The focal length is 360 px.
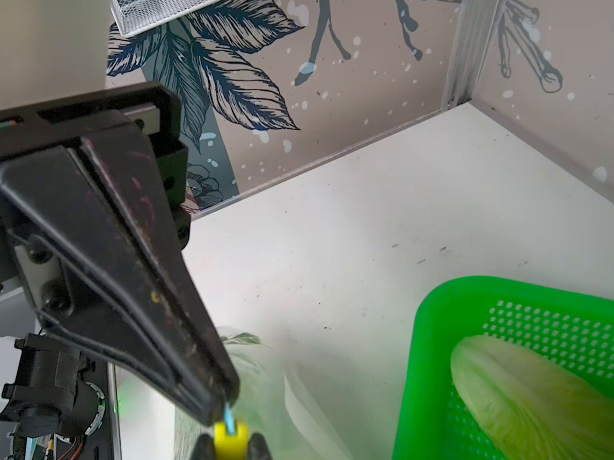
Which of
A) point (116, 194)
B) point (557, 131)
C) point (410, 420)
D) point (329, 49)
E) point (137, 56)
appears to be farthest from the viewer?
point (557, 131)

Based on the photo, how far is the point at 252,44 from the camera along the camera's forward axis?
1.818 ft

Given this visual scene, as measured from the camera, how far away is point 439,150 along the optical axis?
0.674m

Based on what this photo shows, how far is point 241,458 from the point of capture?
0.083 meters

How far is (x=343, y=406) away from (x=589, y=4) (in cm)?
58.1

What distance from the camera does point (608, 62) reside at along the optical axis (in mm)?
582

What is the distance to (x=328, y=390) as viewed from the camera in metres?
0.442

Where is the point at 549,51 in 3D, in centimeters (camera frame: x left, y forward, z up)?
(-34.5, 64.1, 24.6)

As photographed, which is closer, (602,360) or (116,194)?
(116,194)

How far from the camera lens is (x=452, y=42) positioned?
2.368 ft

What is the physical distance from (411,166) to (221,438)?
618 mm

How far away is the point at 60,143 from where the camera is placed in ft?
0.310

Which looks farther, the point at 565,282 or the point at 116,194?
the point at 565,282

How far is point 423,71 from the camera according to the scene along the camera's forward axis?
2.414 feet

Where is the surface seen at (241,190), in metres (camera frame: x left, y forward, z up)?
(0.135, 0.717, 0.075)

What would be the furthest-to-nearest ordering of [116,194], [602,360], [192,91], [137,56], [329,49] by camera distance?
1. [329,49]
2. [192,91]
3. [137,56]
4. [602,360]
5. [116,194]

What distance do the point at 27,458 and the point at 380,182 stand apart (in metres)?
0.637

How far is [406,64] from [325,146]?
186 millimetres

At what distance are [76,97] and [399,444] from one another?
336 mm

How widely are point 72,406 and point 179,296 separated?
0.379m

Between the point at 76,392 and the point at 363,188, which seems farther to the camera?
the point at 363,188

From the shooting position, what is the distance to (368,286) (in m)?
0.525

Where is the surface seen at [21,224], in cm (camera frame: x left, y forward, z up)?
(8.0, 8.7, 0.2)
